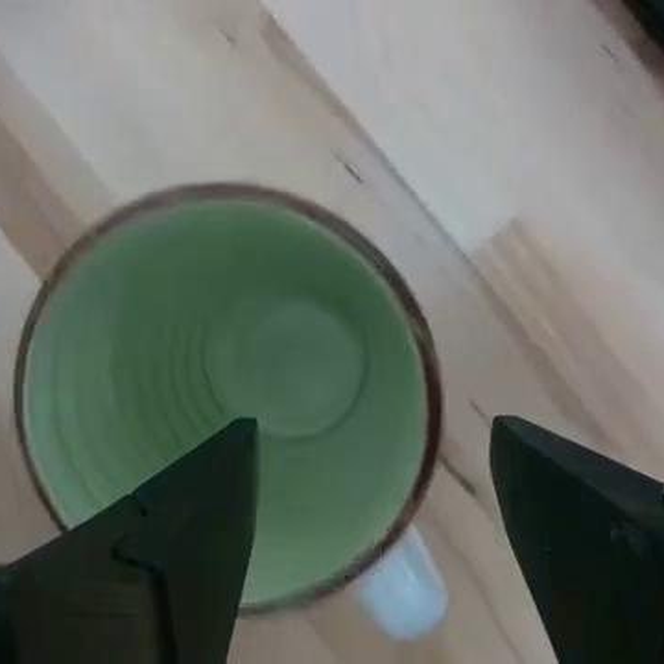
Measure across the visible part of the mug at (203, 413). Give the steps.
True size: about 8.7 cm
Edge pixels: (17, 418), (439, 407)
Apparent size = sqrt((439 - 17)^2 + (418 - 407)^2) = 422 px
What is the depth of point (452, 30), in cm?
21.1
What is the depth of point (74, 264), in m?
0.120
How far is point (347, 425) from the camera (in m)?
0.209
